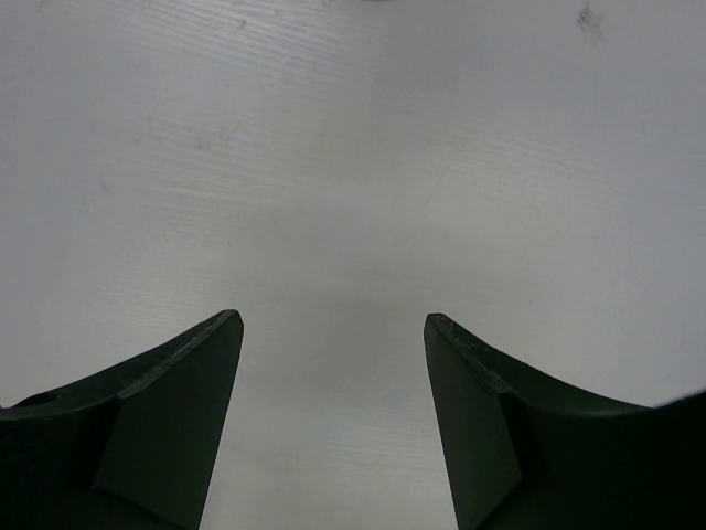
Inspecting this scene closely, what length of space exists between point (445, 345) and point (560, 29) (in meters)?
0.233

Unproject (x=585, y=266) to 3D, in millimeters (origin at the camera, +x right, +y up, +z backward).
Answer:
(167, 4, -302)

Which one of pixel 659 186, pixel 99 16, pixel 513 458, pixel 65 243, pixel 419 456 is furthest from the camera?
pixel 419 456

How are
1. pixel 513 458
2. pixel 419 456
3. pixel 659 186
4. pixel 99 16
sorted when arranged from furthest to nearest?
pixel 419 456 → pixel 659 186 → pixel 99 16 → pixel 513 458

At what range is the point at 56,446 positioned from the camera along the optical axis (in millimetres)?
56

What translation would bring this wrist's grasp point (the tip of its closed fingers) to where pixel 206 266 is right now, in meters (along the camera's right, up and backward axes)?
(-0.083, 0.020, -0.120)

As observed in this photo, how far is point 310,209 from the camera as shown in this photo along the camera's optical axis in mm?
267

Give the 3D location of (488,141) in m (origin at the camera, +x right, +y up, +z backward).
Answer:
(0.087, 0.081, -0.268)

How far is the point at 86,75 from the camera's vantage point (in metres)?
0.231

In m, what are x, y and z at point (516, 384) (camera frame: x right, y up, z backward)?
(0.033, -0.022, -0.084)

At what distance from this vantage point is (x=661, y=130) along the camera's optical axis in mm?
280

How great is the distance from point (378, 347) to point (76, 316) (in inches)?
7.74

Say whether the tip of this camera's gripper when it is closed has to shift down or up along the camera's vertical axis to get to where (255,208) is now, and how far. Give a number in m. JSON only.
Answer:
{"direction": "up", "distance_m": 0.056}

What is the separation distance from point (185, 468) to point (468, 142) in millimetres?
237

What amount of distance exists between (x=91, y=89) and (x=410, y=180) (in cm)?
18.8

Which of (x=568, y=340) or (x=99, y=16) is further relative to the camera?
(x=568, y=340)

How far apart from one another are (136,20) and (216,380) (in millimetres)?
208

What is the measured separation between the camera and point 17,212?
247 mm

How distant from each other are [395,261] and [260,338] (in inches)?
4.06

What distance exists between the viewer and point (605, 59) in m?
0.262

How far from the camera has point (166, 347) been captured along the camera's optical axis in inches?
4.20

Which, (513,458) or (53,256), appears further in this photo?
(53,256)

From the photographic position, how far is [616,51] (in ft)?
0.857

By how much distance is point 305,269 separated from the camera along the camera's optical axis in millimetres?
278

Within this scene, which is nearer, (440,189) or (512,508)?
(512,508)

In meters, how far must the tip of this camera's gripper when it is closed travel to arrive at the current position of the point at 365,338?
0.152

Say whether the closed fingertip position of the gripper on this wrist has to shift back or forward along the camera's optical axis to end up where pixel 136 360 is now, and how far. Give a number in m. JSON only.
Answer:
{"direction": "back", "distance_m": 0.051}
